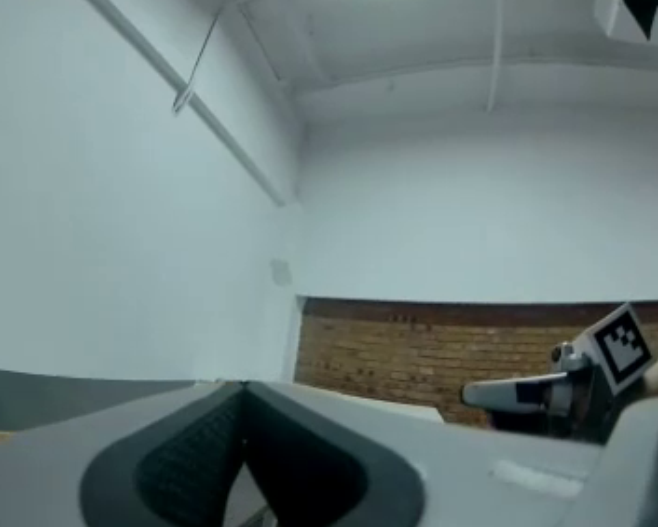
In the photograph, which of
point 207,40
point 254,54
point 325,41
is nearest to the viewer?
point 207,40

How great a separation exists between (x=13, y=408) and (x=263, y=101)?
202.1 cm

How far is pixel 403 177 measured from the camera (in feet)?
6.791

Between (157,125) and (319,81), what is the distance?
4.964 ft

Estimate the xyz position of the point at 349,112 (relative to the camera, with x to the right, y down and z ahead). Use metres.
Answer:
(0.224, -1.269, 2.277)

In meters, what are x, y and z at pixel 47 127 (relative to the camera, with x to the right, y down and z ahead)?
(-0.799, -0.415, 0.506)

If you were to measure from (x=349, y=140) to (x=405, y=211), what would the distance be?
0.794 meters

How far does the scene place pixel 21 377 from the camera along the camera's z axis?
43.9 centimetres

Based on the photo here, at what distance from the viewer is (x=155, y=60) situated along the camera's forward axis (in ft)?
2.835

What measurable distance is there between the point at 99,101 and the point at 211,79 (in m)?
0.675

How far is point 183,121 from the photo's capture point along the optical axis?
107.9 cm

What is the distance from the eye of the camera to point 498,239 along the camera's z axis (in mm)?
1796

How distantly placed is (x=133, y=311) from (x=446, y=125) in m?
2.411

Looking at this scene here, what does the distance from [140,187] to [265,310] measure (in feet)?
3.897

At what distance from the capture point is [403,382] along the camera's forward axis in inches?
70.22

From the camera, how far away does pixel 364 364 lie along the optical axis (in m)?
1.866

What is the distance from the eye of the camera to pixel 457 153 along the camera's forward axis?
79.45 inches

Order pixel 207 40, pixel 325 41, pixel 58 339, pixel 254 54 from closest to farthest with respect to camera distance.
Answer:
pixel 58 339 < pixel 207 40 < pixel 254 54 < pixel 325 41

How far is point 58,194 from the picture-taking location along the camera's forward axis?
1.877 ft

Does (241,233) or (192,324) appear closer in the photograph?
(192,324)

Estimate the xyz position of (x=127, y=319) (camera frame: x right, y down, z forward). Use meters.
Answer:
(-0.715, 0.218, 0.841)

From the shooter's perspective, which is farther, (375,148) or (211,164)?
(375,148)
